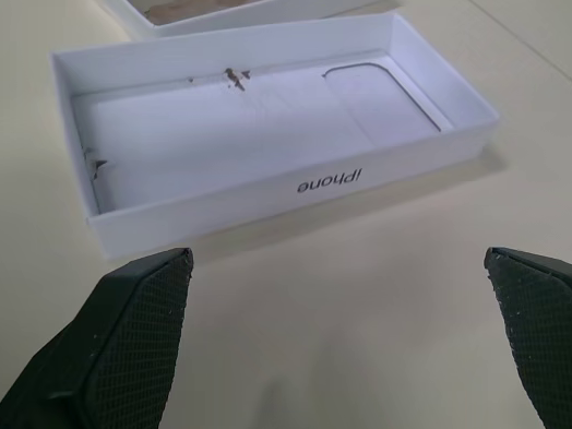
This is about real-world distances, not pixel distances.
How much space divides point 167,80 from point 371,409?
0.176m

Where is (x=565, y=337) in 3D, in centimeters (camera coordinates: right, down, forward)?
(4.8, 2.1, 7.0)

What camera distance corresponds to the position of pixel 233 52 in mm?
226

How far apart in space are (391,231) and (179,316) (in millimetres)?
102

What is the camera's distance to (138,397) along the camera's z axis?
0.069 m

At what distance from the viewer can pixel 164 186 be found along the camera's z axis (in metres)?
0.174

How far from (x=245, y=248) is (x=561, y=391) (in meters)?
0.109

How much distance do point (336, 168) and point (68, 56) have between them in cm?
13.1

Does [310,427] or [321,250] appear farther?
[321,250]

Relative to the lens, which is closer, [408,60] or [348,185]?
[348,185]

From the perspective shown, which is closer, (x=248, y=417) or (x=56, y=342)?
(x=56, y=342)

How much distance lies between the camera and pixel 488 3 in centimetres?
29.9

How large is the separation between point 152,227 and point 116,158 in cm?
4.7

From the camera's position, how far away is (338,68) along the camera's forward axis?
239 millimetres

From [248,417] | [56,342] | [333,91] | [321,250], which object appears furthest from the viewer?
[333,91]

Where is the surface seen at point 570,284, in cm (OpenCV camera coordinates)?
(4.9, 1.2, 7.1)

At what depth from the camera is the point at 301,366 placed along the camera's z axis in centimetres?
13.1

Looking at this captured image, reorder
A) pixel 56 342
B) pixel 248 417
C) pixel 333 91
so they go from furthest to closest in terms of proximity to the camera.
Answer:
pixel 333 91 > pixel 248 417 > pixel 56 342

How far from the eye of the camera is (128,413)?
0.215ft

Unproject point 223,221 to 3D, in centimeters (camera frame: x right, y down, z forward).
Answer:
(-2.3, 0.3, 16.2)

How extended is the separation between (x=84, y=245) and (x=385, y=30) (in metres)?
0.200

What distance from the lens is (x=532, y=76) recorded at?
248mm

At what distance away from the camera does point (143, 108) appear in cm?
20.2
